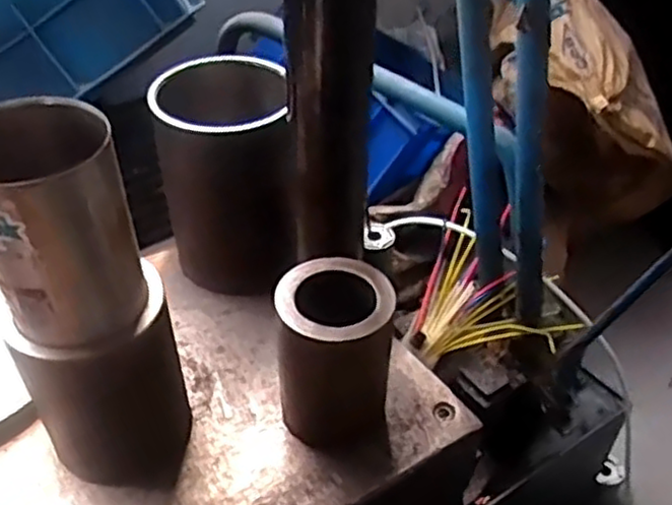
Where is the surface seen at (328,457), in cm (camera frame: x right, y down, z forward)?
(-0.6, 16.7, 57.2)

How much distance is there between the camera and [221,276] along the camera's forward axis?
72.3 cm

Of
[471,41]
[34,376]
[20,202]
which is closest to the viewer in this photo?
[20,202]

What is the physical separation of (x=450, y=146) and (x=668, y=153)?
0.400 metres

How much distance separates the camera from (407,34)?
1.320 meters

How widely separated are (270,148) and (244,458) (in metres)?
0.286

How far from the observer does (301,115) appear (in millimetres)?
557

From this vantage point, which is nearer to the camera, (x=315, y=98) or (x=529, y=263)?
(x=315, y=98)

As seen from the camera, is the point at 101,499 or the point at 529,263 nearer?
the point at 101,499

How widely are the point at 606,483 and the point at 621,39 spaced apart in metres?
0.649

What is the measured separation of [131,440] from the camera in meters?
0.513

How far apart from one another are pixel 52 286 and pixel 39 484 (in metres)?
0.210

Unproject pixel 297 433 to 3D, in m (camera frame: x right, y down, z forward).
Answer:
(-0.032, 0.151, 0.588)

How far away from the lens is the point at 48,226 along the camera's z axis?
16.43 inches

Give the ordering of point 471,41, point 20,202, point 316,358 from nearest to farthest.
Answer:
1. point 20,202
2. point 316,358
3. point 471,41

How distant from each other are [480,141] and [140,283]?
0.363m

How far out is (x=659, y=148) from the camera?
1.079 metres

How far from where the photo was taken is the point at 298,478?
0.561 meters

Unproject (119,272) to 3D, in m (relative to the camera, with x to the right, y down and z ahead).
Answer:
(-0.144, 0.015, 0.481)

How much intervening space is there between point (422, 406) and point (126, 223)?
0.982 ft

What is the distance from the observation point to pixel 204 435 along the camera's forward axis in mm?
592

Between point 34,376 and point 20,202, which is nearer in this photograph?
point 20,202

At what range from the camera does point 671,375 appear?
1203 mm
